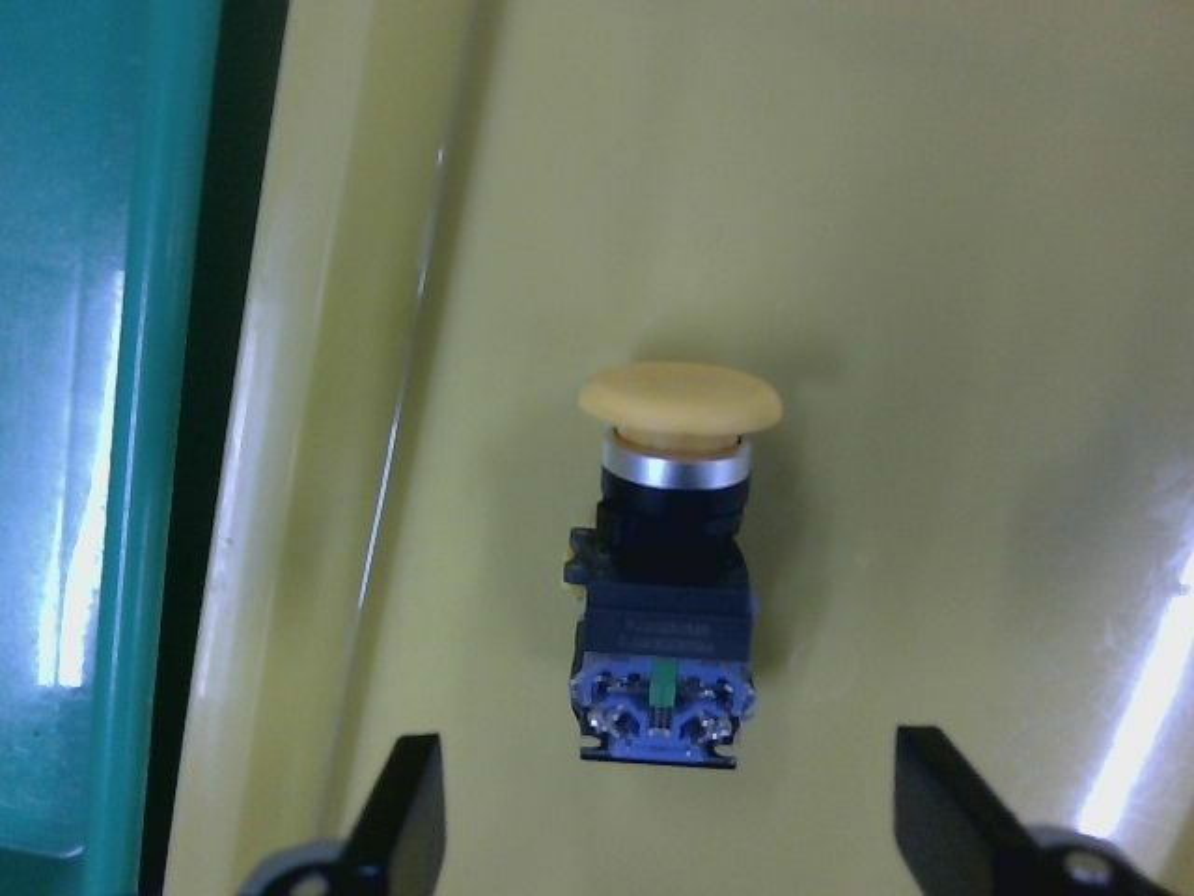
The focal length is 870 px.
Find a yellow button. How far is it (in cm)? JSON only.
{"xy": [665, 406], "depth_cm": 15.9}
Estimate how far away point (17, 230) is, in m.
0.18
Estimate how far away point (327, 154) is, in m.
0.15
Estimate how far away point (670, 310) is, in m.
0.18
